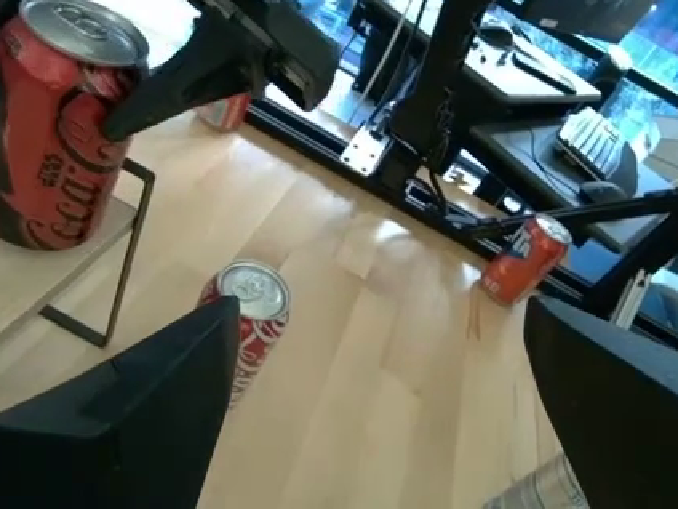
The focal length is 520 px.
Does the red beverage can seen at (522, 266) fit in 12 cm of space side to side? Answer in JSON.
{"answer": true}

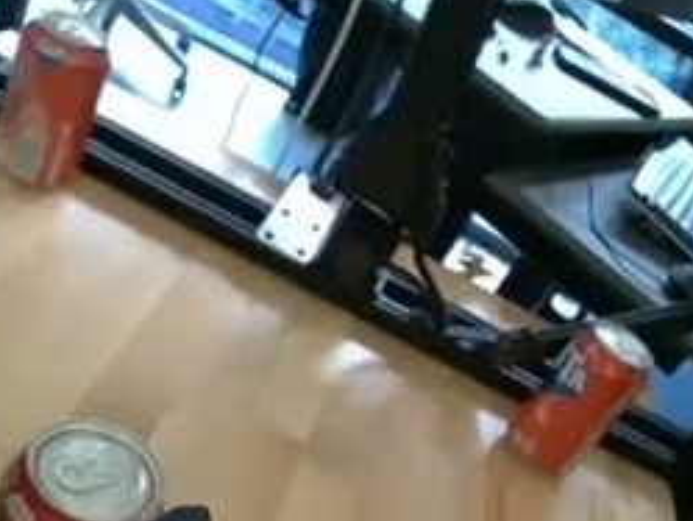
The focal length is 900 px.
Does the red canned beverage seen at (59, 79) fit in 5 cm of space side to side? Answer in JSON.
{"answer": false}

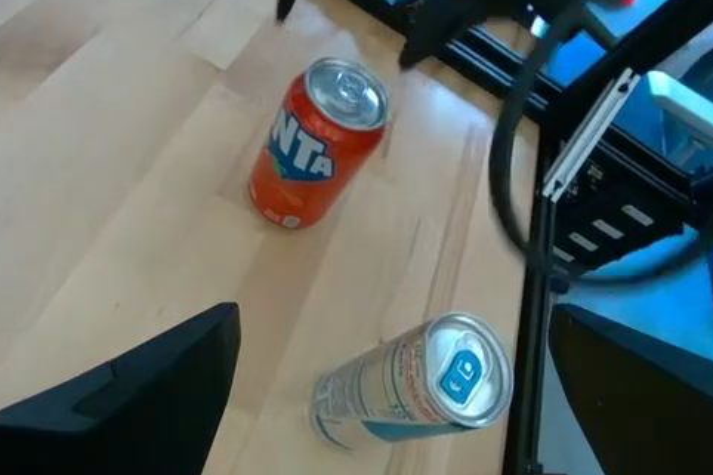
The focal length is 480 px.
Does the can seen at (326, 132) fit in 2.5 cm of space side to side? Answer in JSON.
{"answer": false}

